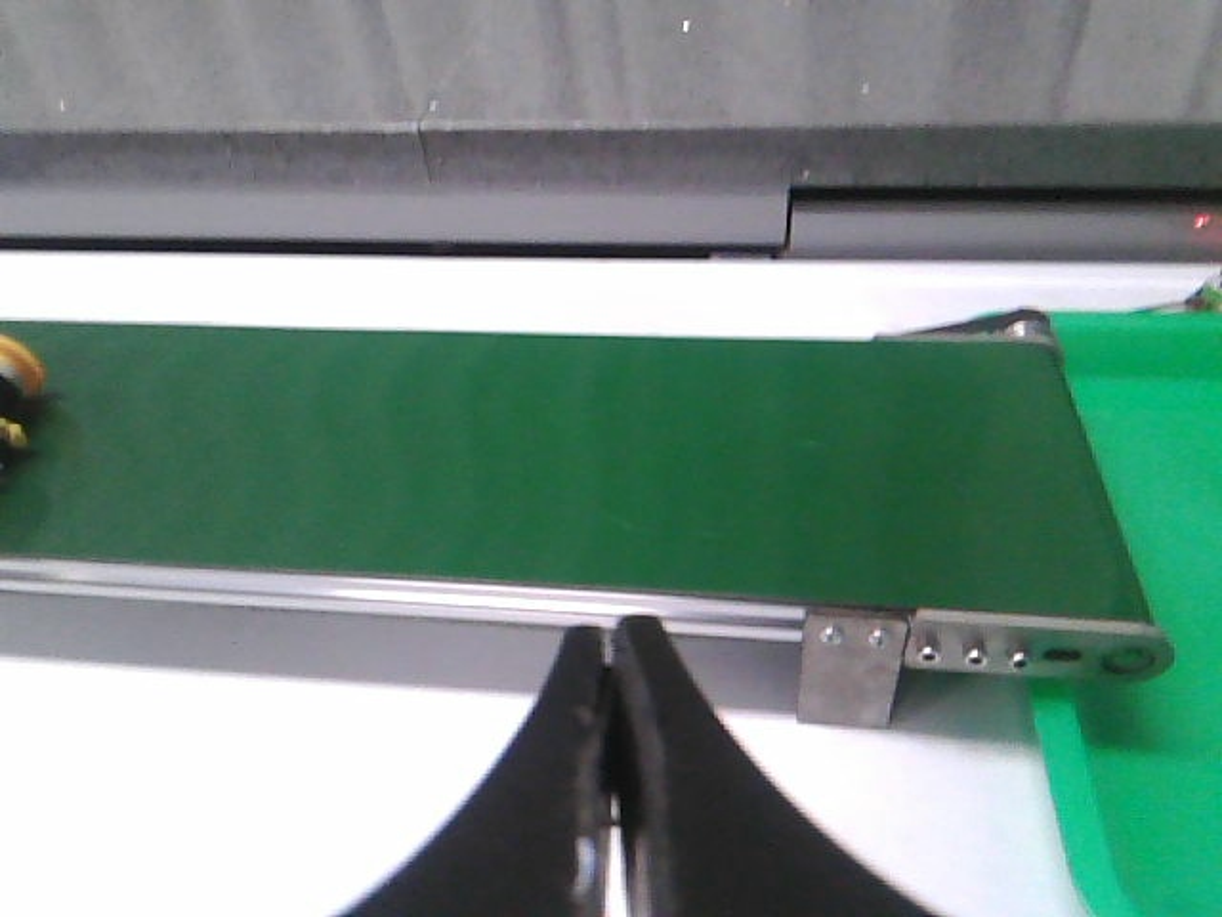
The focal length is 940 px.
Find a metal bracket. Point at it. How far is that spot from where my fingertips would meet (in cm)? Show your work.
Where the fingertips would meet: at (628, 694), depth ≈ 11.7 cm
Metal bracket: at (850, 644), depth ≈ 32.2 cm
Ahead = object depth − fingertip depth = 32.2 − 11.7 = 20.5 cm
Right of the fingertips ≈ 8.1 cm
Down from the fingertips ≈ 3.9 cm
Straight-line distance = √(ahead² + right² + down²) = √(20.5² + 8.1² + 3.9²) = 22.4 cm
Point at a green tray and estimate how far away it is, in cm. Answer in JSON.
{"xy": [1131, 749], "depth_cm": 34.0}
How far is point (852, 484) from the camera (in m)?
0.354
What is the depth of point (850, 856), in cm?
6.7
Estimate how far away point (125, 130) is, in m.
0.588
